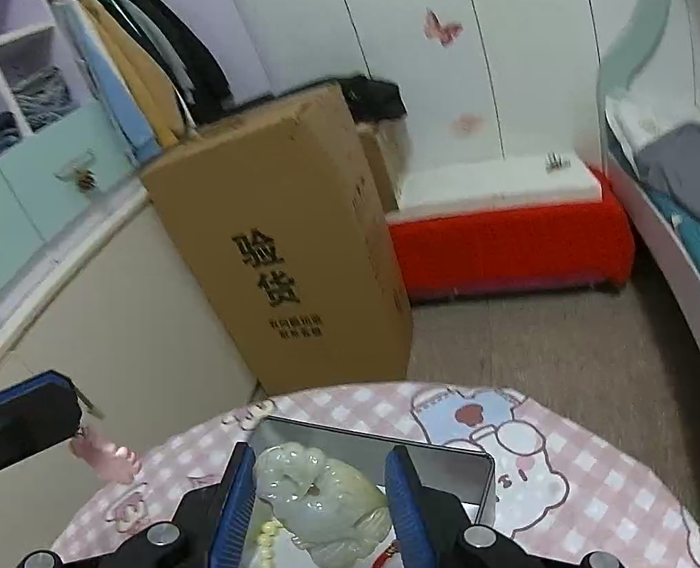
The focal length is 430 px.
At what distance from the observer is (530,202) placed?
1.171 metres

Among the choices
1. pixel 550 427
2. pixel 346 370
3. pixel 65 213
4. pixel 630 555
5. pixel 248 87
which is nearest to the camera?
pixel 630 555

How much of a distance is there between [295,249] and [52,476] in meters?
0.704

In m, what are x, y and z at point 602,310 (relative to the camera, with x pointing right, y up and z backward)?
(0.833, -0.055, -1.227)

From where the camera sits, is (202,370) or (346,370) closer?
(202,370)

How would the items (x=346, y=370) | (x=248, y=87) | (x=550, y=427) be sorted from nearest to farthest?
1. (x=550, y=427)
2. (x=346, y=370)
3. (x=248, y=87)

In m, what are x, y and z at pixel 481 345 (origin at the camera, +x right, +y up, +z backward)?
(0.411, -0.183, -1.276)

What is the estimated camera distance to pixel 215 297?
109.9 cm

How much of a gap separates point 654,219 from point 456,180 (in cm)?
64.8

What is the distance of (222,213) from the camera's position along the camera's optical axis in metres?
0.921

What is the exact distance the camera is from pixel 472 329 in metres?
1.342

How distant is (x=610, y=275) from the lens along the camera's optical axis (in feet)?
3.944

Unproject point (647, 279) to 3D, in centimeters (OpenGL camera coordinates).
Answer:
(107.2, 6.3, -126.5)

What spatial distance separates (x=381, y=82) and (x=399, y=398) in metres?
1.104

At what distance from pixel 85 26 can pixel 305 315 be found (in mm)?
1005

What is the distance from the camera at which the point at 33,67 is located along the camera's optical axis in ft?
2.695

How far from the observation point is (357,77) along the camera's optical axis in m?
1.116

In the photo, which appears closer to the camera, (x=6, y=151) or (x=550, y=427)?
(x=550, y=427)

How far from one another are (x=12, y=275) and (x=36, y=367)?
21.7 cm

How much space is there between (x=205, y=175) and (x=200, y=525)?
882 millimetres

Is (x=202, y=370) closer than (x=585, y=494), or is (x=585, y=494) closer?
(x=585, y=494)

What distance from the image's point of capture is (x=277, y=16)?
4.034 feet

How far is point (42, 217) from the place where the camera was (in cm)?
75.2
